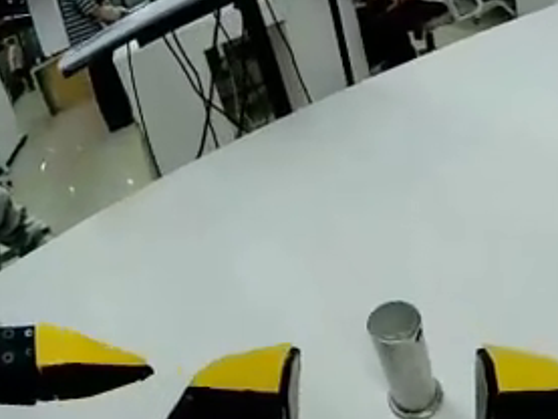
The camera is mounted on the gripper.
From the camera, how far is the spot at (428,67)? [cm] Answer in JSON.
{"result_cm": 50.1}
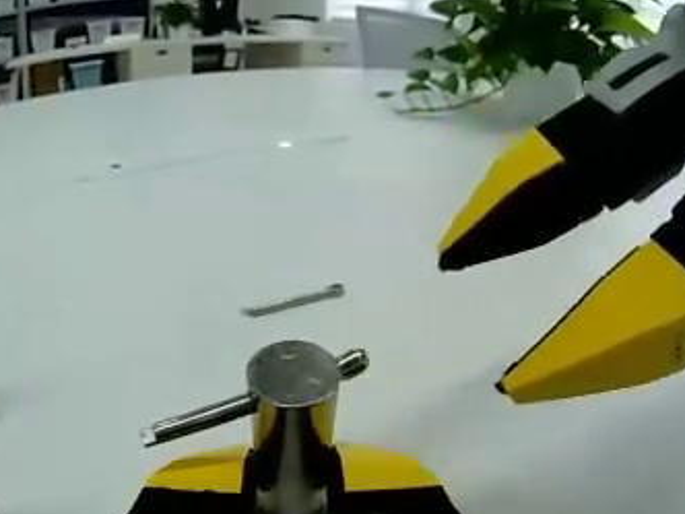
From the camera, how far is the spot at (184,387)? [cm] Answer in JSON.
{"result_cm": 15.7}
